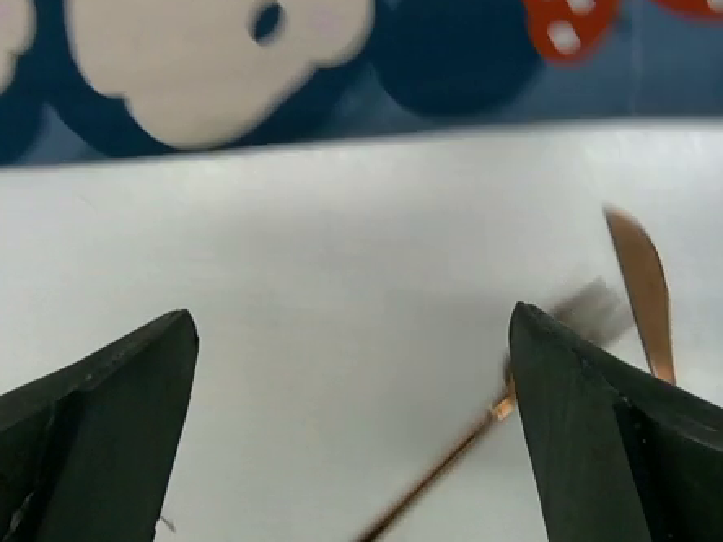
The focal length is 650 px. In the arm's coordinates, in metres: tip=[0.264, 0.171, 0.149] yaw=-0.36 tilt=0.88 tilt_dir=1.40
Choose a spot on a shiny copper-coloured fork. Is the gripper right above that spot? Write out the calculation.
Shiny copper-coloured fork: at (593, 313)
Spot straight below the gripper: (431, 280)
Gap right in the image: about 0.065 m
Gap up in the image: about -0.013 m
Image right, in the arm's axes = (cos(yaw), sin(yaw)) = (cos(-0.36), sin(-0.36)) = (0.936, -0.352)
Image up, in the arm's axes = (-sin(yaw), cos(yaw)) = (0.352, 0.936)
Move = gap right * image right + gap up * image up = 0.065 * (0.936, -0.352) + (-0.013) * (0.352, 0.936) = (0.056, -0.035) m
New position = tip + move = (0.264, 0.171) + (0.056, -0.035) = (0.320, 0.136) m
Distance to move = sqrt(0.056^2 + (-0.035)^2) = 0.066 m
Lined up (within 0.02 m)? 0.066 >= 0.02, so no
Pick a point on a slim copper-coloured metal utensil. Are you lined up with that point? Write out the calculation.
Slim copper-coloured metal utensil: at (634, 244)
Spot straight below the gripper: (431, 280)
Gap right in the image: about 0.080 m
Gap up in the image: about 0.014 m
Image right, in the arm's axes = (cos(yaw), sin(yaw)) = (cos(-0.36), sin(-0.36)) = (0.936, -0.352)
Image up, in the arm's axes = (-sin(yaw), cos(yaw)) = (0.352, 0.936)
Move = gap right * image right + gap up * image up = 0.080 * (0.936, -0.352) + 0.014 * (0.352, 0.936) = (0.080, -0.015) m
New position = tip + move = (0.264, 0.171) + (0.080, -0.015) = (0.344, 0.156) m
Distance to move = sqrt(0.080^2 + (-0.015)^2) = 0.081 m
Lined up (within 0.02 m)? 0.081 >= 0.02, so no
